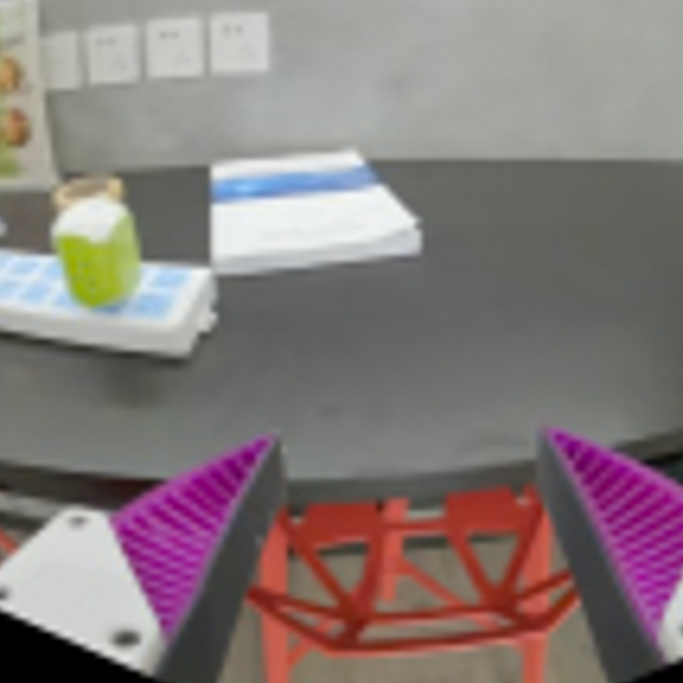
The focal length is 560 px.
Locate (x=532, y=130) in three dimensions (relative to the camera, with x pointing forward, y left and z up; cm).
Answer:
(80.6, -30.4, 32.8)

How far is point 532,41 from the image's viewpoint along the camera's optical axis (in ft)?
2.37

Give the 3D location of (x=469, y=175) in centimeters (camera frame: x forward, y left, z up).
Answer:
(76.7, -18.4, 23.7)

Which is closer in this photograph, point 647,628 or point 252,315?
point 647,628

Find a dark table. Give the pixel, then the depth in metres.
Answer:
[641, 245], 0.572 metres

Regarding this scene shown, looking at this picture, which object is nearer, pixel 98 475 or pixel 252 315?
pixel 98 475

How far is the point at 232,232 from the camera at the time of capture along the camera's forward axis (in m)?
0.58

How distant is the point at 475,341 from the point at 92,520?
379 millimetres

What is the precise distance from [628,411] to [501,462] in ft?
0.36

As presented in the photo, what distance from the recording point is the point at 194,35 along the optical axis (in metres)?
0.71

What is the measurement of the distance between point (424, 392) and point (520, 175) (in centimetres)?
49.6

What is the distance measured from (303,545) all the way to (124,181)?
1.897 ft

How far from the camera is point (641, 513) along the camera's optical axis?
0.11m

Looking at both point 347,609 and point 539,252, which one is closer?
point 347,609

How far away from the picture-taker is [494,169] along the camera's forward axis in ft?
2.59

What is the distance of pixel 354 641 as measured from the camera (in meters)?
0.47

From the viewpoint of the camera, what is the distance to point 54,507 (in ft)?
4.33

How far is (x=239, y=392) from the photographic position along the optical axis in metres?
0.41
